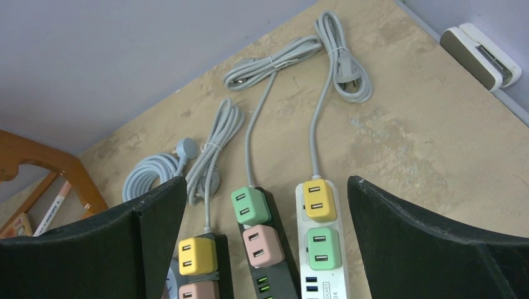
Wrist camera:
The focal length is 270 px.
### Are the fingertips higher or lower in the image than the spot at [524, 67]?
Lower.

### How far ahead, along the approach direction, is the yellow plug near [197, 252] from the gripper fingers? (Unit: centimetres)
About 2.6 centimetres.

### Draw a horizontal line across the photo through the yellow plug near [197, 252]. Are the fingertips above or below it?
Above.

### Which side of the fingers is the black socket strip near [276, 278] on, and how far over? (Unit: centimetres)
1.0 centimetres to the right.

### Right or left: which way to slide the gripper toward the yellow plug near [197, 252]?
Left.

